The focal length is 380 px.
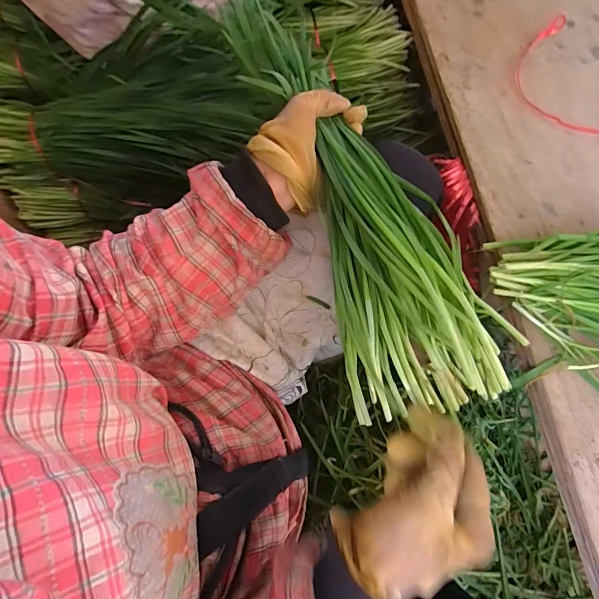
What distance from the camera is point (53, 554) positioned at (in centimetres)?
18.8

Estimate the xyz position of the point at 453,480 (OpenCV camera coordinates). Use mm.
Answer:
(90, 105, 206)

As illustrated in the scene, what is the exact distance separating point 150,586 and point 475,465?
0.665ft

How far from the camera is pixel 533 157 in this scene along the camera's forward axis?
41.8 cm

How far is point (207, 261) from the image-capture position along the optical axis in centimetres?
32.5

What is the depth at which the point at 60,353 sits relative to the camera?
22.9 cm

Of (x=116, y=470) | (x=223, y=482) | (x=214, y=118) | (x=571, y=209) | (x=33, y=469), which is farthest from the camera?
(x=214, y=118)

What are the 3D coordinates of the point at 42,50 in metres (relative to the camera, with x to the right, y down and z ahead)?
(-0.360, -0.350, 0.601)

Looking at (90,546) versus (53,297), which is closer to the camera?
(90,546)

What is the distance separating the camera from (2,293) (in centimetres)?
22.7

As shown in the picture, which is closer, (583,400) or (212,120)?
(583,400)

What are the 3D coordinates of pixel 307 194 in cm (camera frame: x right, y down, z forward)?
(0.9, -8.6, 32.1)

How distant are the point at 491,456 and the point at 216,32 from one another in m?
0.734

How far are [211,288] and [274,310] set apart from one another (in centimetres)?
7.8

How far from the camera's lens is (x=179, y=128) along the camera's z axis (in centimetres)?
57.0

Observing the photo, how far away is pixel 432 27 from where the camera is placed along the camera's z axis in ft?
1.604

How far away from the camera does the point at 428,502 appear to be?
0.665 ft

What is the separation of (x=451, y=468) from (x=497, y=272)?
0.691 ft

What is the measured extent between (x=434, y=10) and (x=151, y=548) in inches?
25.43

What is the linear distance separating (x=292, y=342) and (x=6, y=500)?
0.860 feet

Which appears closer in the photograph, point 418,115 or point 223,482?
point 223,482

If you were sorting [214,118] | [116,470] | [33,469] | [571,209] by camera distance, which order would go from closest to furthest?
[33,469], [116,470], [571,209], [214,118]

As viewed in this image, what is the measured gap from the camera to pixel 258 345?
0.385 meters
